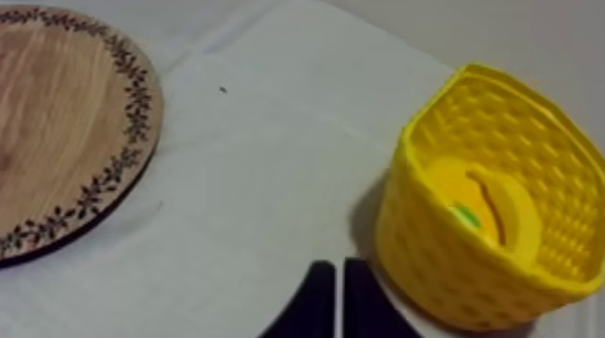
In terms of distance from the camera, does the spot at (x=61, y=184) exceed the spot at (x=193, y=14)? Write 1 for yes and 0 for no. 0
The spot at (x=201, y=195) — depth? 37.2 centimetres
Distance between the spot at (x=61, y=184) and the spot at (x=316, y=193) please 20.1 centimetres
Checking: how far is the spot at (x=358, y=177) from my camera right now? 43.2 centimetres
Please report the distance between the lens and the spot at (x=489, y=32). 57.8 centimetres
